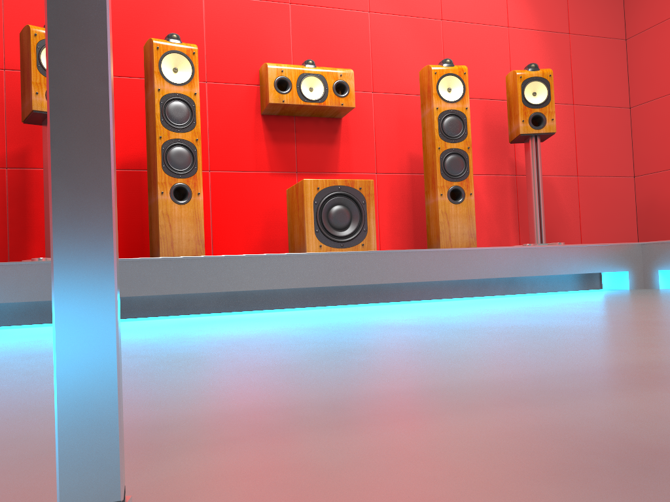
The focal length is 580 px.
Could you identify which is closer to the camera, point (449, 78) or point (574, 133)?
point (449, 78)

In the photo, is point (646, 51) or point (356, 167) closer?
point (356, 167)

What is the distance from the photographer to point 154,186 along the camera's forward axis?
2.64 m

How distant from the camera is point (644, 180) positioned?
408cm

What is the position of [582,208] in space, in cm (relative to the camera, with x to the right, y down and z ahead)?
(171, -29, 401)

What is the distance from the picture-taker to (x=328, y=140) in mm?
3446

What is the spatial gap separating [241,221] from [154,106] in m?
0.86

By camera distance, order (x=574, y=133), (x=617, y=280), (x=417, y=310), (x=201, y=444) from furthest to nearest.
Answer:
1. (x=574, y=133)
2. (x=617, y=280)
3. (x=417, y=310)
4. (x=201, y=444)

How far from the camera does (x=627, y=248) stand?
10.2 feet

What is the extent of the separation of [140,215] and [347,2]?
178 centimetres

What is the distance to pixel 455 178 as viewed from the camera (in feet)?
11.0

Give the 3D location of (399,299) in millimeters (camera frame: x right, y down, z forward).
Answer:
(322, 240, 2900)

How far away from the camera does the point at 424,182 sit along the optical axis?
3315 millimetres

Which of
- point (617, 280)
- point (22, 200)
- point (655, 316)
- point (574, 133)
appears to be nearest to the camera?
point (655, 316)

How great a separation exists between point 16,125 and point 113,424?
3.16m

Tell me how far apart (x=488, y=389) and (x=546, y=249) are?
7.71 ft

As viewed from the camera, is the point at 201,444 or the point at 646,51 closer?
the point at 201,444

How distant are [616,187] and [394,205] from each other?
1.73 m

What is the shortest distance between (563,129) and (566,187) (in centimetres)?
40

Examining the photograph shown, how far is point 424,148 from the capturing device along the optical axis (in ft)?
10.8

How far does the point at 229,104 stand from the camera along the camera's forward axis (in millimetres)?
3271

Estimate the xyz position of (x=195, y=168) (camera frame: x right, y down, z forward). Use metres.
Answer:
(-0.65, -0.38, 2.70)

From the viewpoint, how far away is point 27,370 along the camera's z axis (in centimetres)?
112
